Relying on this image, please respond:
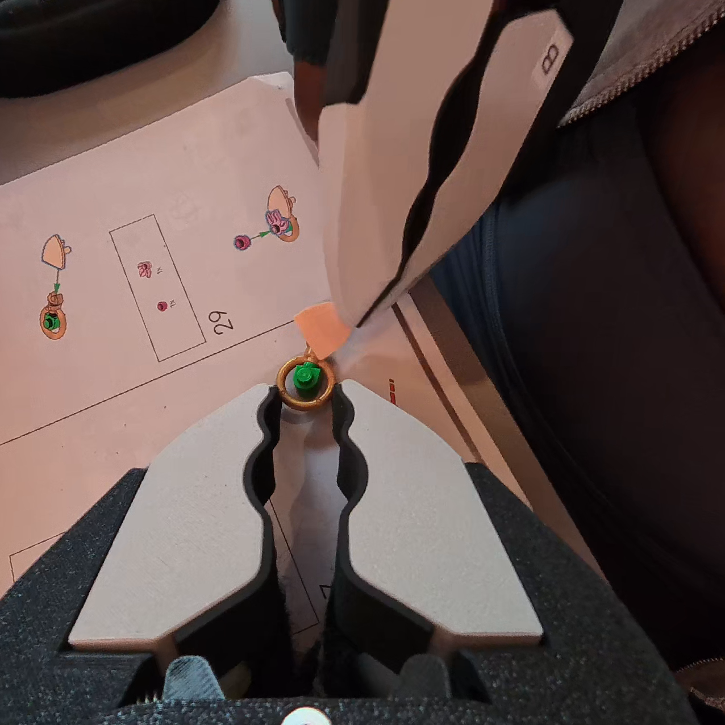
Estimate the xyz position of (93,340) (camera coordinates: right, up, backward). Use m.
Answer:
(-0.092, 0.007, -0.148)

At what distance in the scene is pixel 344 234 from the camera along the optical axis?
0.413ft

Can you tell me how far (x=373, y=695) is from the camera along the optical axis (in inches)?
4.52

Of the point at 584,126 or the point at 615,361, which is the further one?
the point at 584,126

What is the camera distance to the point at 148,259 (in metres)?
0.160

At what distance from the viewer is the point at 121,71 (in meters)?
0.187

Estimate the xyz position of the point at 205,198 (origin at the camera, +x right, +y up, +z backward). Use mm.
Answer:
(-58, 58, -170)

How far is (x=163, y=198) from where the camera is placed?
0.553 feet

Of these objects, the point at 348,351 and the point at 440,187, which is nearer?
the point at 440,187

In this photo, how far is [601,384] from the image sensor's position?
20.4 cm

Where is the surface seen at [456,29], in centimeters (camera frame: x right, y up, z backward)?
(1.9, 7.2, -11.6)

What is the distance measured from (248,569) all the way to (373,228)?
0.090 m

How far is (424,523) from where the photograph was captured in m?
0.080

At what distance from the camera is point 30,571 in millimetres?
63

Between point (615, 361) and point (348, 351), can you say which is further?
point (615, 361)

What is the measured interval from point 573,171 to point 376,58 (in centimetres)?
15.1

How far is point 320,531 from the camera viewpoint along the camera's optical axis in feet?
0.432

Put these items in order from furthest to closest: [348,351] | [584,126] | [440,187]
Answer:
[584,126] > [348,351] > [440,187]

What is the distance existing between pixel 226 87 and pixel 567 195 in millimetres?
151

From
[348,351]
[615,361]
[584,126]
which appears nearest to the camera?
[348,351]

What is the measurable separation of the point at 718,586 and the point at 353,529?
0.696 ft

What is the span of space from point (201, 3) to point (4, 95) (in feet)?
0.279
